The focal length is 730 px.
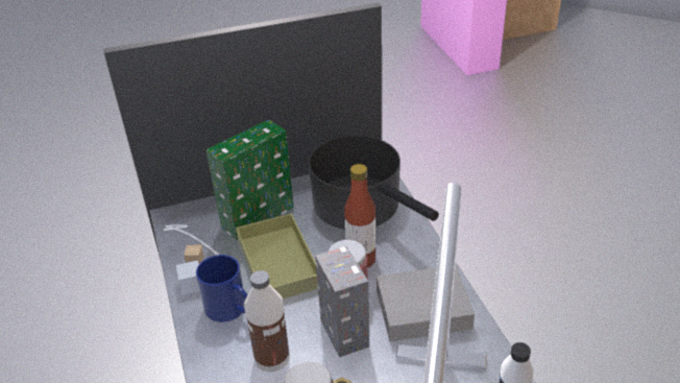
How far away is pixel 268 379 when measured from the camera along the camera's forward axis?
1278mm

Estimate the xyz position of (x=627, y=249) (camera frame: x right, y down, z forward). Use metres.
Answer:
(1.029, 0.209, 2.573)

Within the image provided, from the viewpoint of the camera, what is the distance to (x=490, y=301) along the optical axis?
240.8 cm

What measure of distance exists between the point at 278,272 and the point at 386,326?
0.864 ft

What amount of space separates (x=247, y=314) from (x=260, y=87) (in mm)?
606

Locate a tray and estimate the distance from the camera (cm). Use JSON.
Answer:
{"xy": [280, 255], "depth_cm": 152.3}

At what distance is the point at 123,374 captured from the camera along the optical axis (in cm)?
223.8

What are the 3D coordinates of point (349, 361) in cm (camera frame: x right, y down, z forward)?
(1.8, 30.5, 130.0)

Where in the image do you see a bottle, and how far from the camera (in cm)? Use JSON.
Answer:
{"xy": [361, 214], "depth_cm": 139.8}

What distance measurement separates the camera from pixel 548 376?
2.16m

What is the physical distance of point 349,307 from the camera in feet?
4.07

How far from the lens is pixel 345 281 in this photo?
4.005 ft

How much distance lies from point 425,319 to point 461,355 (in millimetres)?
90

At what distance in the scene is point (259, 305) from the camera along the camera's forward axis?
47.15 inches

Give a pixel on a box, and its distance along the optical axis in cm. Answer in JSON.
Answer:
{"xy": [343, 301], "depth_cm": 122.4}

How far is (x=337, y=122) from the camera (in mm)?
1757

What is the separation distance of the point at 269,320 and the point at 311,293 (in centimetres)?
23.4
